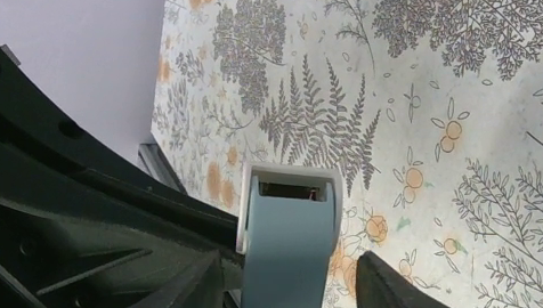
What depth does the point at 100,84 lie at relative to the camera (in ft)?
2.46

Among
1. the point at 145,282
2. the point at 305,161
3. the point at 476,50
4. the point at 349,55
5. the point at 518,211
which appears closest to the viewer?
the point at 145,282

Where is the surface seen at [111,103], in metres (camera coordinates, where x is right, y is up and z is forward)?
(-0.242, 0.075, 0.767)

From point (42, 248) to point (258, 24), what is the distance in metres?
0.31

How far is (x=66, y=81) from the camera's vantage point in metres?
0.73

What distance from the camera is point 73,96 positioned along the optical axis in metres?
0.74

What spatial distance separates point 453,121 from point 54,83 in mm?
625

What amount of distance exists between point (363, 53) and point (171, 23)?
40.8 centimetres

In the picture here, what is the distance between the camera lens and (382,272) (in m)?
0.12

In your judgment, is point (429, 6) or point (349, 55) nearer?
point (429, 6)

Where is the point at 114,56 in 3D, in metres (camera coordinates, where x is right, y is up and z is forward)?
(-0.227, 0.140, 0.741)

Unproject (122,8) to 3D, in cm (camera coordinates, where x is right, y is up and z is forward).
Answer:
(-20.7, 20.1, 71.6)

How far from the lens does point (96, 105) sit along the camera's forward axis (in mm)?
761

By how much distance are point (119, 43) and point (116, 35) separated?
0.46 inches

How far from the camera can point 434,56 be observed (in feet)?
0.85

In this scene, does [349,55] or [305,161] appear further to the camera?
[305,161]

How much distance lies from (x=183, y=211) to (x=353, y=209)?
16.9 cm

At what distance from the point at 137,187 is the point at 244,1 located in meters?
0.33

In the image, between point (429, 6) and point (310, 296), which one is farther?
point (429, 6)

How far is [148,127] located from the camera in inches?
31.92

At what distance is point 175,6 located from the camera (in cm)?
65.1

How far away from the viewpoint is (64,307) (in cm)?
18.2

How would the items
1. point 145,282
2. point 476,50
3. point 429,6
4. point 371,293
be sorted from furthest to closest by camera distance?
point 429,6 → point 476,50 → point 145,282 → point 371,293
